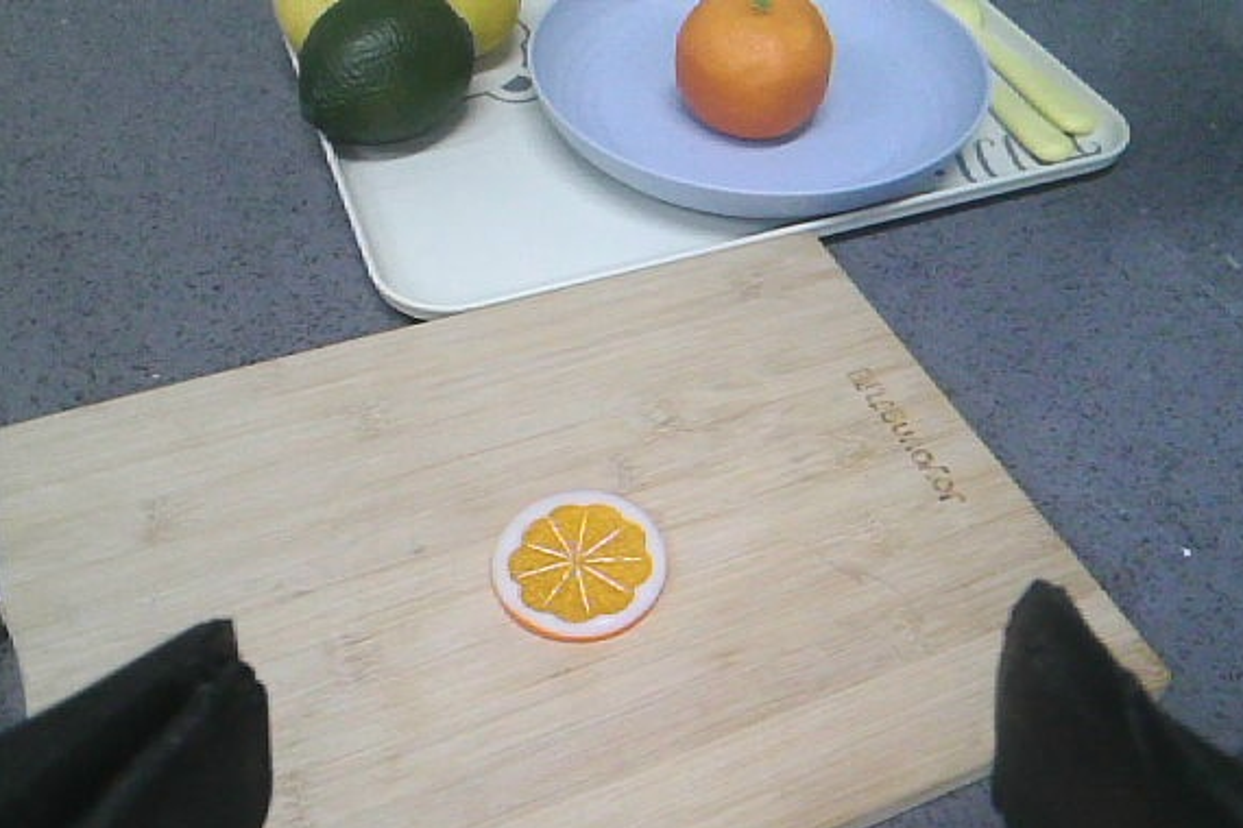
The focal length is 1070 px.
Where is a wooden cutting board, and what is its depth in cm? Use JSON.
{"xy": [500, 796], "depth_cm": 30.3}
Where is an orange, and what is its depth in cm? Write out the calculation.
Position in the image: (753, 59)
Edges: (677, 69), (829, 69)
Size in pixels = 829 - 677 = 152 px
Actual size: about 7.1 cm
Depth = focal length * actual size / size in pixels = 1070 * 7.1 / 152 = 50.0 cm
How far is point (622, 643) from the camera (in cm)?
33.6
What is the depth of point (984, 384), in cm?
42.4
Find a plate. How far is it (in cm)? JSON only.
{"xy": [908, 88], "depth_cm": 56.4}
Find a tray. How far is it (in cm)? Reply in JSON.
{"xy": [491, 216], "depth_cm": 48.8}
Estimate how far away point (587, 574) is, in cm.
34.7
